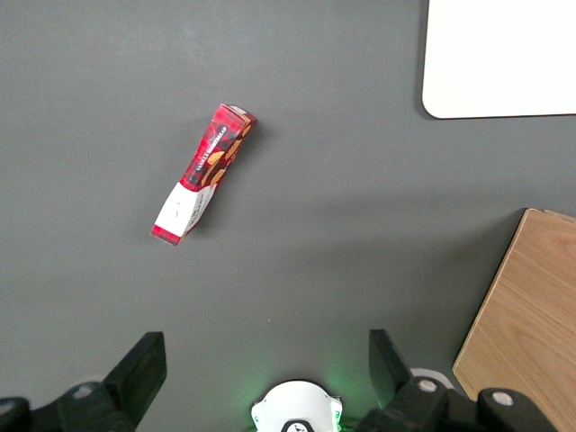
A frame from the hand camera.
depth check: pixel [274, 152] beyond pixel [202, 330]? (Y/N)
N

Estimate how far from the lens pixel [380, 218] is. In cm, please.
60.5 cm

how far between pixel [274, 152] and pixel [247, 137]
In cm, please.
4.9 cm

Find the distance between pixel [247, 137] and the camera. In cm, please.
55.7 cm

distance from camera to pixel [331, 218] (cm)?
60.3 cm

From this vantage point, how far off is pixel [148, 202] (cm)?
58.7 cm

